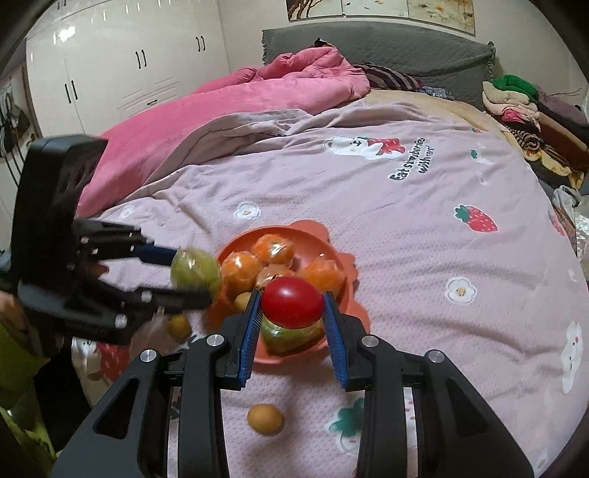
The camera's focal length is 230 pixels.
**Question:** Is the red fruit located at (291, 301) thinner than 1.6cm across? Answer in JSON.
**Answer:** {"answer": false}

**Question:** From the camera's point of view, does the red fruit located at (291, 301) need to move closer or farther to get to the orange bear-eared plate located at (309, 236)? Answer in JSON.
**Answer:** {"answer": "farther"}

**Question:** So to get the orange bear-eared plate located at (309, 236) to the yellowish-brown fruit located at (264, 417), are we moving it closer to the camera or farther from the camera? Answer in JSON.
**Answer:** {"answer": "closer"}

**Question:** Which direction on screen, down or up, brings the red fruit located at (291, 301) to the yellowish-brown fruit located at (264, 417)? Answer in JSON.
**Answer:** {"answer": "down"}

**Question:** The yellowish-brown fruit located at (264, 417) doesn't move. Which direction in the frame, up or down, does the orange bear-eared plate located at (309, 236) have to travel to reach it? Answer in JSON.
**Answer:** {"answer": "down"}

